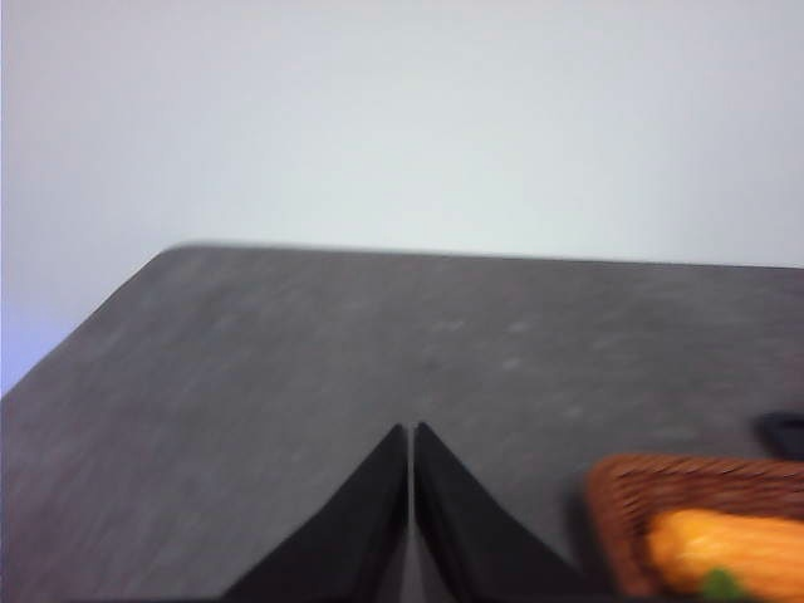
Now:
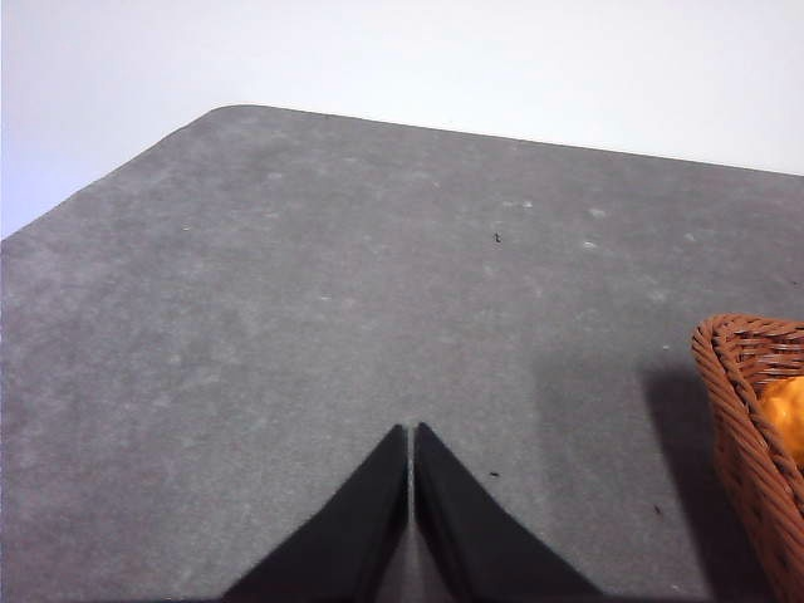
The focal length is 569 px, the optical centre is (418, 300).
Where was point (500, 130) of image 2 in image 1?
[429, 246]
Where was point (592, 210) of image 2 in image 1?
[513, 325]
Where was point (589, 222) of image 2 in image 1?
[512, 339]
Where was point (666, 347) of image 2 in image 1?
[580, 466]
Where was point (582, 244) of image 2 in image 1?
[505, 364]
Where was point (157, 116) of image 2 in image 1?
[105, 259]
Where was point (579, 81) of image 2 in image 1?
[493, 202]
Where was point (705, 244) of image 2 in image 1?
[612, 351]
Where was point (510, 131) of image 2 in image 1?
[438, 247]
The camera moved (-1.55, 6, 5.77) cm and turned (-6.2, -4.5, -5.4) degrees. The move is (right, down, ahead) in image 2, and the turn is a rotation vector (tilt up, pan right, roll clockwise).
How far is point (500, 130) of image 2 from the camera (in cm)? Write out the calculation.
Match in image 1: (429, 246)
Lens distortion: small
Without the rotation = (429, 246) rotated by (6.2, 4.5, 5.4) degrees = (482, 186)
Shift in y = 186 - 130 = 56 px
Pixels from centre = 186 - 300 = -114 px
Depth = (focal length * move down - pixels from centre * move ahead) / shift = (569 * 6 - (-114) * 5.77) / 56 = (3414 - (-657.78)) / 56 = 4071.78 / 56 = 72.7 cm
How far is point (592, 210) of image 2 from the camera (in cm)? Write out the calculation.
Match in image 1: (513, 325)
Lens distortion: small
Without the rotation = (513, 325) rotated by (6.2, 4.5, 5.4) degrees = (560, 274)
Shift in y = 274 - 210 = 64 px
Pixels from centre = 274 - 300 = -26 px
Depth = (focal length * move down - pixels from centre * move ahead) / shift = (569 * 6 - (-26) * 5.77) / 64 = (3414 - (-150.02)) / 64 = 3564.02 / 64 = 55.7 cm
